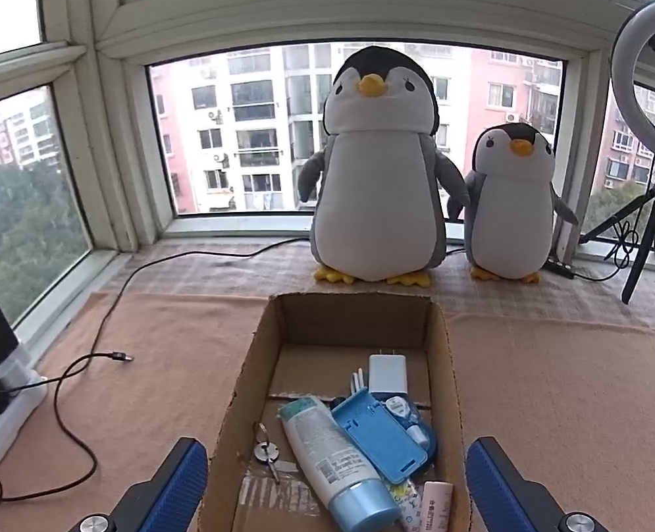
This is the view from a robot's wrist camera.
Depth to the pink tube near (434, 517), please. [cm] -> 21.9
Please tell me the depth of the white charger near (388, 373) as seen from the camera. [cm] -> 34.8
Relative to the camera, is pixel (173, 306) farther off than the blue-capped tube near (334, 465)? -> yes
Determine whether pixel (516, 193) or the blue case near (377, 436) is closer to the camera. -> blue case near (377, 436)
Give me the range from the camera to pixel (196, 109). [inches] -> 23.9
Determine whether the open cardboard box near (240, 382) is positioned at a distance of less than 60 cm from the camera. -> yes
